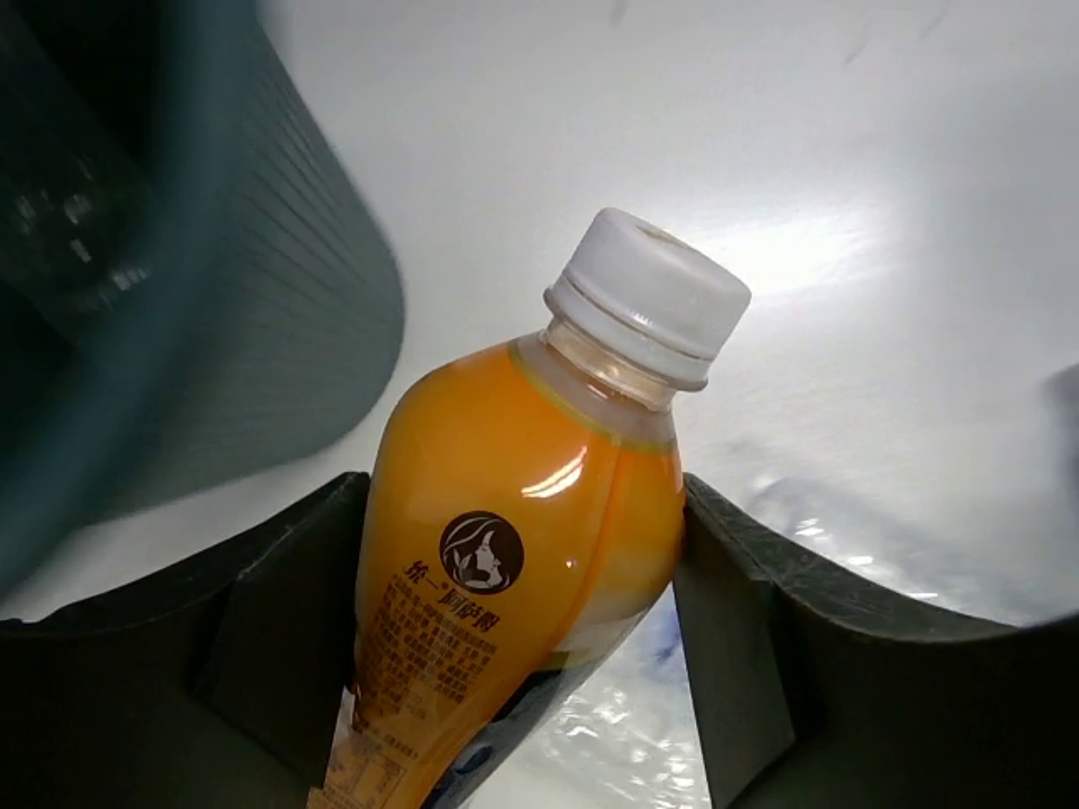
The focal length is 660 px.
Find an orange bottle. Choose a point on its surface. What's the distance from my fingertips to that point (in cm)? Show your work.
Where the fingertips would meet: pixel (518, 486), depth ~ 14.9 cm
Orange bottle: pixel (515, 523), depth ~ 10.0 cm
Forward = object depth - fingertip depth = 10.0 - 14.9 = -4.9 cm
Right of the fingertips ~ 0.1 cm
Down from the fingertips ~ 0.0 cm
Distance = sqrt(forward**2 + right**2 + down**2) = sqrt((-4.9)**2 + 0.1**2 + 0.0**2) = 4.9 cm
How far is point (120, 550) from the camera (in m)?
0.351
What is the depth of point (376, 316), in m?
0.287
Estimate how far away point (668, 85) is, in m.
0.353
